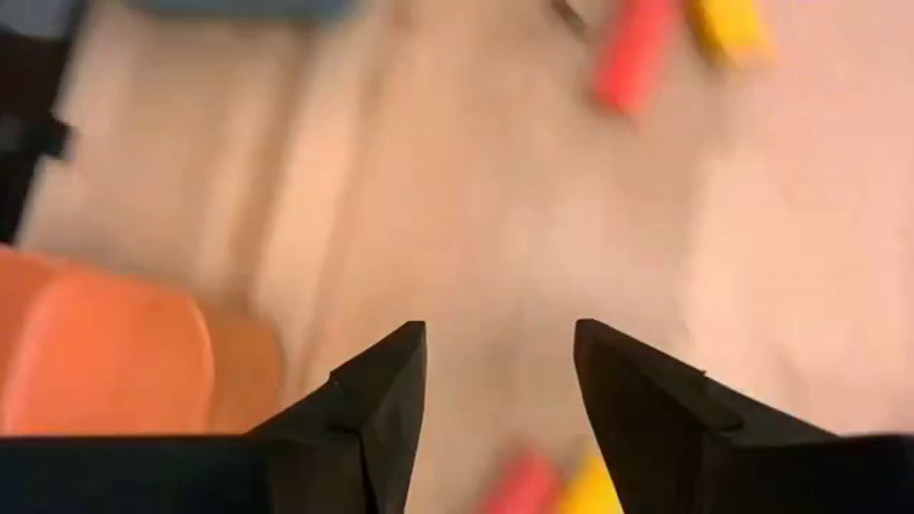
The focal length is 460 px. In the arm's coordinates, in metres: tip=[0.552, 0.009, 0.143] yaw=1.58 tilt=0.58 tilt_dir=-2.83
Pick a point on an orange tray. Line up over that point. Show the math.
Orange tray: pixel (100, 359)
Spot straight below the gripper: (530, 343)
Offset right in the picture ≈ -0.226 m
Offset up in the picture ≈ -0.009 m
Picture right, in the arm's axes = (cos(yaw), sin(yaw)) = (cos(1.58), sin(1.58)) = (-0.009, 1.000)
Picture up, in the arm's axes = (-sin(yaw), cos(yaw)) = (-1.000, -0.009)
Move = offset right · picture right + offset up · picture up = -0.226 · (-0.009, 1.000) + (-0.009) · (-1.000, -0.009) = (0.011, -0.226) m
Target = tip + move = (0.552, 0.009) + (0.011, -0.226) = (0.563, -0.217) m
Distance to move = √(0.011² + (-0.226)²) = 0.226 m
Already lined up (within 0.02 m)? 0.226 ≥ 0.02, so no
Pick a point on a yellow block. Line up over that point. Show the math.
Yellow block: pixel (593, 490)
Spot straight below the gripper: (530, 343)
Offset right in the picture ≈ 0.028 m
Offset up in the picture ≈ -0.068 m
Picture right, in the arm's axes = (cos(yaw), sin(yaw)) = (cos(1.58), sin(1.58)) = (-0.009, 1.000)
Picture up, in the arm's axes = (-sin(yaw), cos(yaw)) = (-1.000, -0.009)
Move = offset right · picture right + offset up · picture up = 0.028 · (-0.009, 1.000) + (-0.068) · (-1.000, -0.009) = (0.068, 0.029) m
Target = tip + move = (0.552, 0.009) + (0.068, 0.029) = (0.620, 0.038) m
Distance to move = √(0.068² + 0.029²) = 0.074 m
Already lined up (within 0.02 m)? 0.074 ≥ 0.02, so no
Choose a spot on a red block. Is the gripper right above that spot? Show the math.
Red block: pixel (527, 487)
Spot straight below the gripper: (530, 343)
Offset right in the picture ≈ -0.003 m
Offset up in the picture ≈ -0.069 m
Picture right, in the arm's axes = (cos(yaw), sin(yaw)) = (cos(1.58), sin(1.58)) = (-0.009, 1.000)
Picture up, in the arm's axes = (-sin(yaw), cos(yaw)) = (-1.000, -0.009)
Move = offset right · picture right + offset up · picture up = -0.003 · (-0.009, 1.000) + (-0.069) · (-1.000, -0.009) = (0.069, -0.002) m
Target = tip + move = (0.552, 0.009) + (0.069, -0.002) = (0.621, 0.007) m
Distance to move = √(0.069² + (-0.002)²) = 0.069 m
Lined up (within 0.02 m)? 0.069 ≥ 0.02, so no
